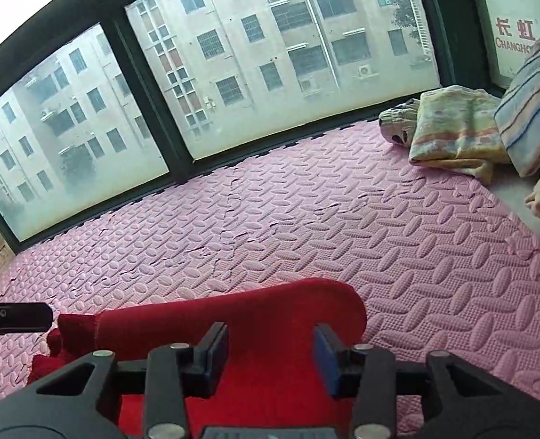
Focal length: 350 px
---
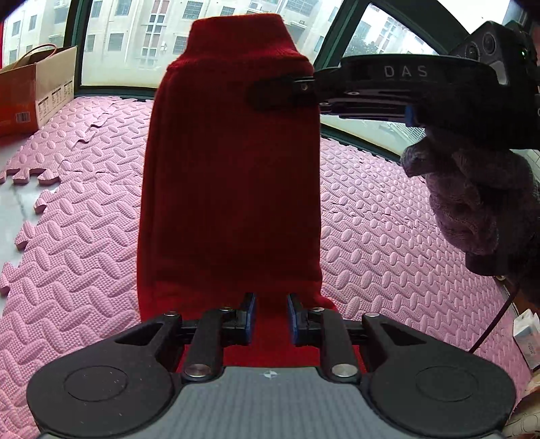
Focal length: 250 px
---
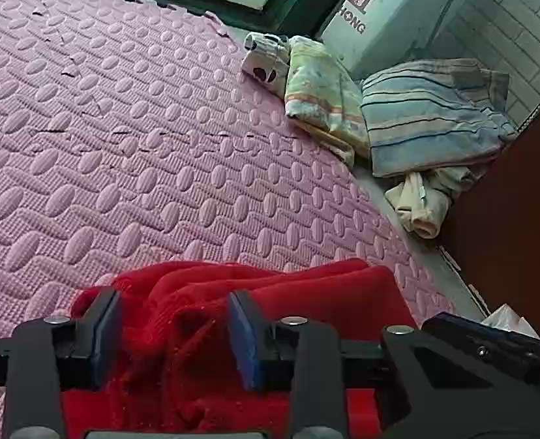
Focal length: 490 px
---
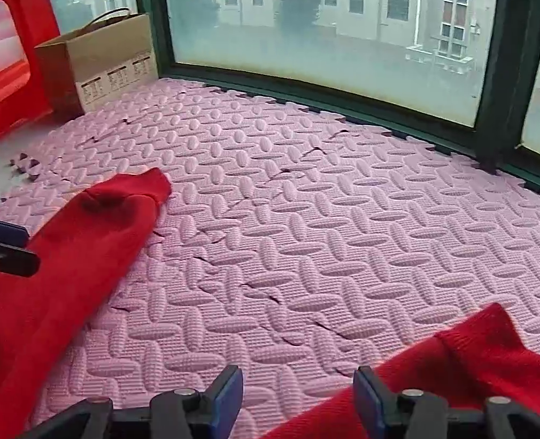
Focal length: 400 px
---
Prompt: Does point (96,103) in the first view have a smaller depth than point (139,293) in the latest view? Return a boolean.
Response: false

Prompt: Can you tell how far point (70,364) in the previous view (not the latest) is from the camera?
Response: 9.0 centimeters

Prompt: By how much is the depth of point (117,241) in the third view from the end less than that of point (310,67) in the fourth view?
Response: 34.2 centimeters

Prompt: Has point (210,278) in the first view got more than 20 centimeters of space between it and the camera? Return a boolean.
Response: true

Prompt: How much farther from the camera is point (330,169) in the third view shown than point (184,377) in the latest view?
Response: 33.7 centimeters

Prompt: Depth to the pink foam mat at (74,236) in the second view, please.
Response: 19.5 centimeters

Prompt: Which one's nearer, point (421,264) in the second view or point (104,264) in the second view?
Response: point (104,264) in the second view

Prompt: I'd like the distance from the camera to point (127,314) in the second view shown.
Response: 17.2 centimeters

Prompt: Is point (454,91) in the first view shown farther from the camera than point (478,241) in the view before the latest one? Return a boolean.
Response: false

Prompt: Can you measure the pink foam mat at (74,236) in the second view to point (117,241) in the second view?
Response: 5.1 centimeters

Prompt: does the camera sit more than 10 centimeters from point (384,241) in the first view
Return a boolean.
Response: true

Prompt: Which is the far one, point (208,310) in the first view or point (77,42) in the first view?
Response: point (77,42) in the first view

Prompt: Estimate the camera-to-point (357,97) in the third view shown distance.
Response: 66.0 centimeters

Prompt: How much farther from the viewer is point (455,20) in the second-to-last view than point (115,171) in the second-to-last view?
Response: 73.8 centimeters

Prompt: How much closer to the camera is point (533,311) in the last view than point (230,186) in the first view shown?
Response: 35.7 centimeters

